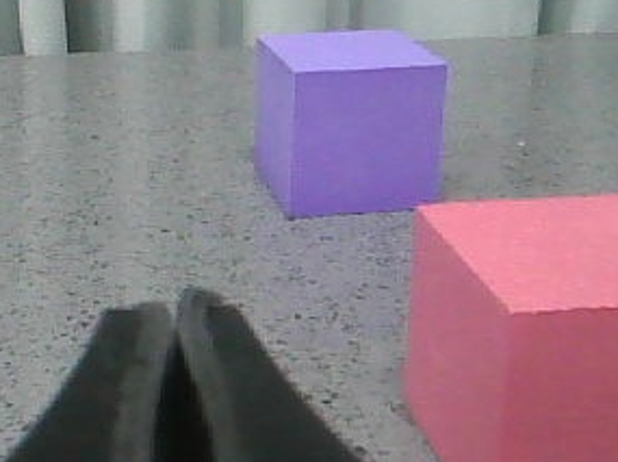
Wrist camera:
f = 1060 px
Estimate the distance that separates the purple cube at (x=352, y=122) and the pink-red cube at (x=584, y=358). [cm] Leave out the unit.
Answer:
18.4
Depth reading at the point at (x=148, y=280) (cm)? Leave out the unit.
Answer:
36.4
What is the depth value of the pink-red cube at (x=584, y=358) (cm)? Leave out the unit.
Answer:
24.1
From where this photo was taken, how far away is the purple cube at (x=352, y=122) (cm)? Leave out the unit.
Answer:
40.7
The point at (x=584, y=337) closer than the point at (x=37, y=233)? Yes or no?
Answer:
yes
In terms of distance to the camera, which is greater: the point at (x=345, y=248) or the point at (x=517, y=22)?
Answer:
point at (x=517, y=22)
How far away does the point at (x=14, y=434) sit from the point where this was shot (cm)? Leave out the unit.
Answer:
28.0
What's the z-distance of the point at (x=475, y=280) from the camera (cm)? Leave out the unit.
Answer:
24.9
